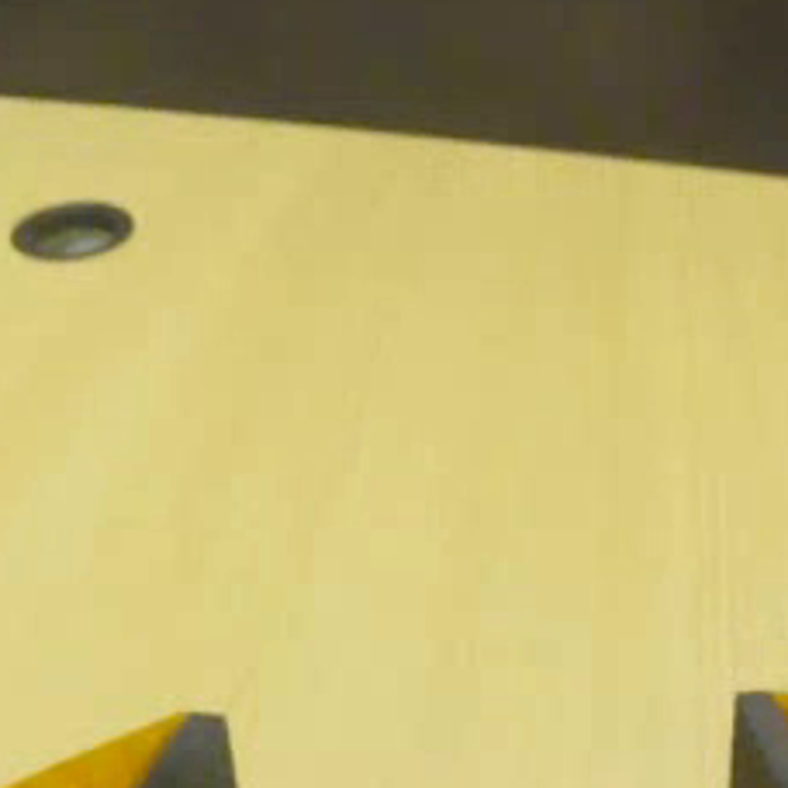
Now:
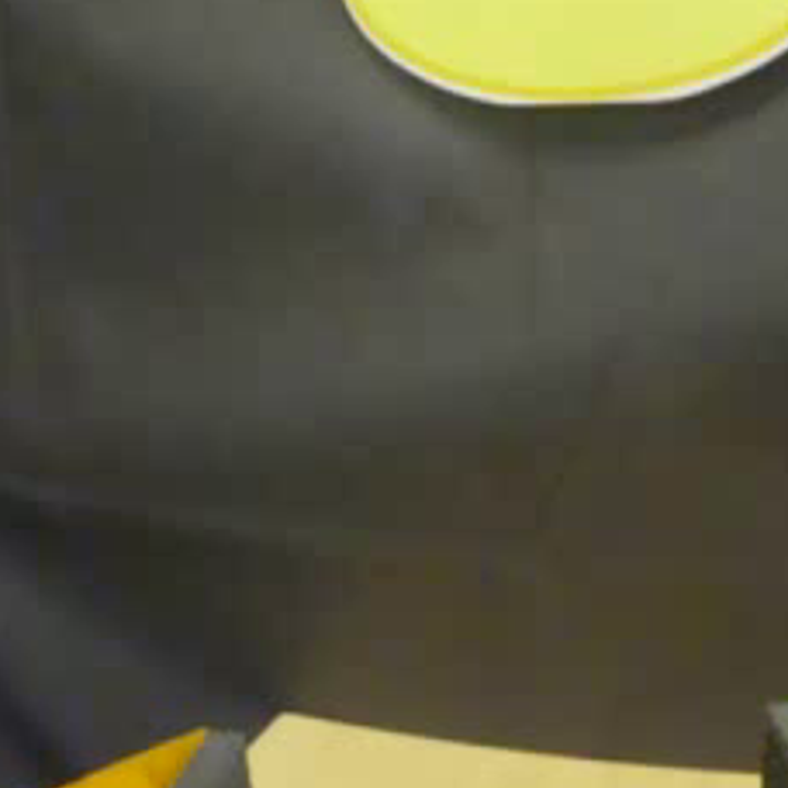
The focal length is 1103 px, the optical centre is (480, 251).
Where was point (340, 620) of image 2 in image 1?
out of view
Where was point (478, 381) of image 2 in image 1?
out of view
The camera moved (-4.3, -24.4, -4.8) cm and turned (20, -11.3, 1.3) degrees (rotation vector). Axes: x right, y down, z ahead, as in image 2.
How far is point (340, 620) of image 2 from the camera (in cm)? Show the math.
Same point in image 1: out of view, so can't triangulate
Estimated depth ≈ 67.3 cm
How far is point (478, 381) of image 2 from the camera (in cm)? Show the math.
Same point in image 1: out of view, so can't triangulate
Estimated depth ≈ 62.9 cm
